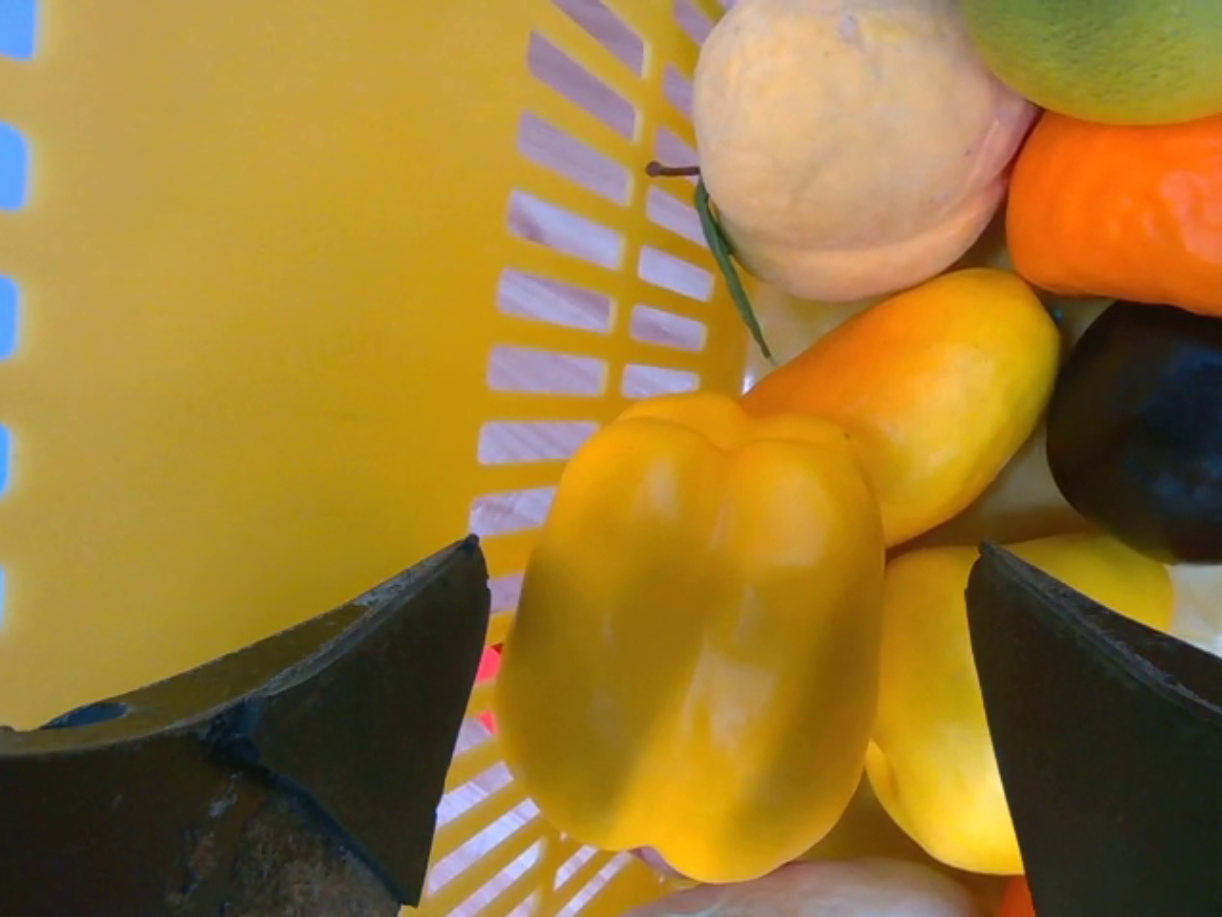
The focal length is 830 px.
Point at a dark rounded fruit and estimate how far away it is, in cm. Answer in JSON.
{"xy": [1209, 430], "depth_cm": 16.2}
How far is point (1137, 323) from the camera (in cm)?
17.2
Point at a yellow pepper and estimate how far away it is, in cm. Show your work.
Location: (703, 631)
Edges: (650, 847), (753, 418)
Apparent size = √((753 - 650)² + (847 - 418)²) = 441 px
Actual size ≈ 7.7 cm
Distance = focal length · actual size / apparent size = 830 · 7.7 / 441 = 14.5 cm
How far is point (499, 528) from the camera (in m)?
0.169
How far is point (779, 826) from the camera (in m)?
0.141
